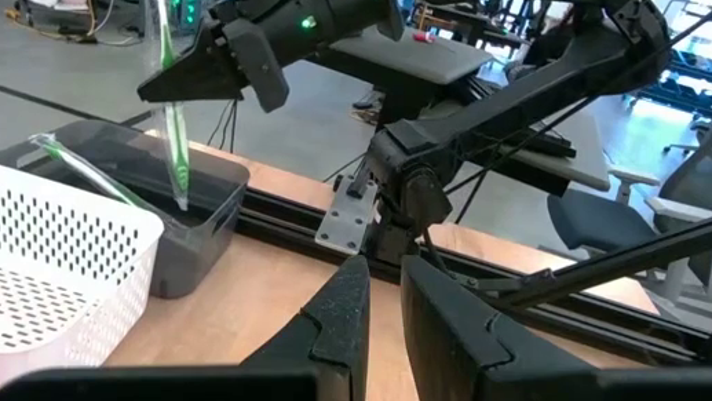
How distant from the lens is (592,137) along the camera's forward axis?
0.969 m

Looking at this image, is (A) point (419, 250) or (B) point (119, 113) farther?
(B) point (119, 113)

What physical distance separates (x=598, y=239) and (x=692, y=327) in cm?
123.4

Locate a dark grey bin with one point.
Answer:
(179, 217)

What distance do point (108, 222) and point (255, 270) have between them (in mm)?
150

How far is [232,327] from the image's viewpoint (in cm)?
37.8

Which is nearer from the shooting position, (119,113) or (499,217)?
(499,217)

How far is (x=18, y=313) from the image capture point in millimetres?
328

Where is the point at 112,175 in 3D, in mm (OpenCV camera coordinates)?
(-274, -28, 488)

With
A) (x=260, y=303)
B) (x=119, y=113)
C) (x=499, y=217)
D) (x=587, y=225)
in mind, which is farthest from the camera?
(x=119, y=113)

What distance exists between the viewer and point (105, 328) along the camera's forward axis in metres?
0.291

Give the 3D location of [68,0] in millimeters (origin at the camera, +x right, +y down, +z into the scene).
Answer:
(-2596, -1800, 3864)

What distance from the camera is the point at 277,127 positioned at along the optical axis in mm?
2889

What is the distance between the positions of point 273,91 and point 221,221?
0.168 m

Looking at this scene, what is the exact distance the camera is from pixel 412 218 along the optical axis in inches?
17.89

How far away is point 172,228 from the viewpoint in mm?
350

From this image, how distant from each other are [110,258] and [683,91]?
5.153 meters

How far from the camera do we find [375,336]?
412mm
